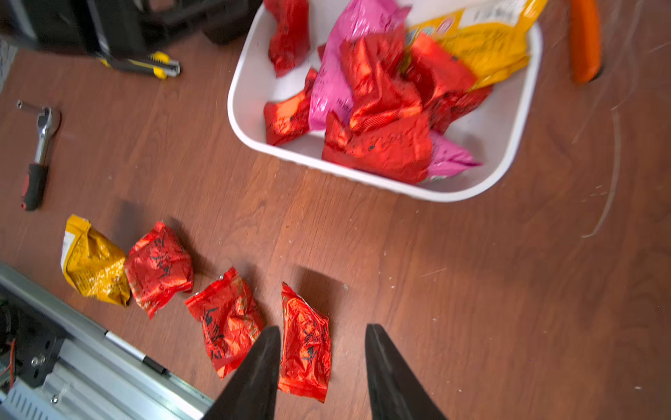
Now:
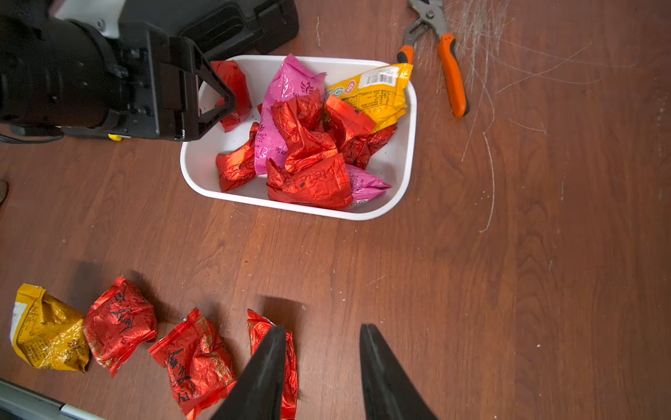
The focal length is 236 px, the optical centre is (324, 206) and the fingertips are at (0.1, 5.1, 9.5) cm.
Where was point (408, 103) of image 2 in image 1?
[528, 52]
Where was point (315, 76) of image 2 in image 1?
[398, 9]
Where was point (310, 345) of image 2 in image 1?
[349, 327]
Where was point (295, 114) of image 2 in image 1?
[374, 54]
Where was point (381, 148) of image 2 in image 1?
[467, 114]
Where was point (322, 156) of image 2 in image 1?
[399, 114]
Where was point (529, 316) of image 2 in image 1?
[633, 351]
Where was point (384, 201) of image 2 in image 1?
[465, 181]
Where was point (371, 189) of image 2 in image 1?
[454, 164]
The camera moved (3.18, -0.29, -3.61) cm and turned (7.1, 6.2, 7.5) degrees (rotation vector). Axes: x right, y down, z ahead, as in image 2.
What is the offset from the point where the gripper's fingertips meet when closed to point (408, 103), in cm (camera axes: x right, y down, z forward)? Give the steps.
Same point in image 1: (528, 52)
Lens distortion: small
Without the rotation = (528, 52) rotated by (-7.1, -6.2, -7.5) degrees = (459, 80)
Shift in x = 459 - 408 = 51 px
Pixels from centre = 459 - 324 = 135 px
Depth = (focal length * move right - pixels from centre * move ahead) / shift = (236 * 3.18 - 135 * (-3.61)) / 51 = (750.48 - (-487.35)) / 51 = 1237.83 / 51 = 24.3 cm
Right of the camera: about 8.6 cm
Down from the camera: about -9.9 cm
Offset = (right, down, depth) - fingertips = (8.6, -9.9, 24.3) - (0.1, 5.1, 9.5) = (8.5, -15.0, 14.8) cm
Between the fingers? no
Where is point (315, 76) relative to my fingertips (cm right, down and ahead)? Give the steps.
Same point in image 1: (398, 9)
Lens distortion: small, but non-square pixels can throw off triangulation
Estimated depth: about 26.9 cm
Right of the camera: about -1.1 cm
Down from the camera: about -13.9 cm
Offset = (right, down, depth) - fingertips = (-1.1, -13.9, 26.9) - (0.1, 5.1, 9.5) = (-1.2, -19.0, 17.4) cm
Between the fingers? no
